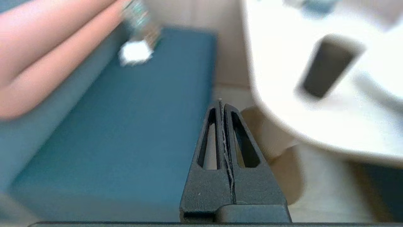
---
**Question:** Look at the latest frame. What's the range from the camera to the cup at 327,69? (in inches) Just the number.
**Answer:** 16.2

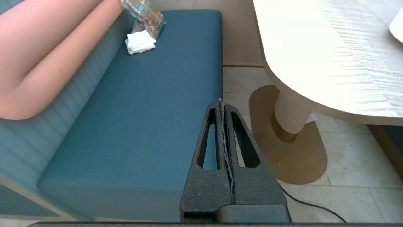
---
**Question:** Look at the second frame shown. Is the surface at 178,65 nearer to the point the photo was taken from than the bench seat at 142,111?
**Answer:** No

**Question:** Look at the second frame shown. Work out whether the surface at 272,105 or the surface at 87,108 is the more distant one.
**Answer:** surface at 272,105

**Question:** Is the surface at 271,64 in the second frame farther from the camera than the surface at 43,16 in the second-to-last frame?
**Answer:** No

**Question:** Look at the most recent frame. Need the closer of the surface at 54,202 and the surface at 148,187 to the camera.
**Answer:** surface at 148,187

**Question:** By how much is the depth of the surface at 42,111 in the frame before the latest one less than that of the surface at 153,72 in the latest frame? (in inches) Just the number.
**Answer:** 11.0

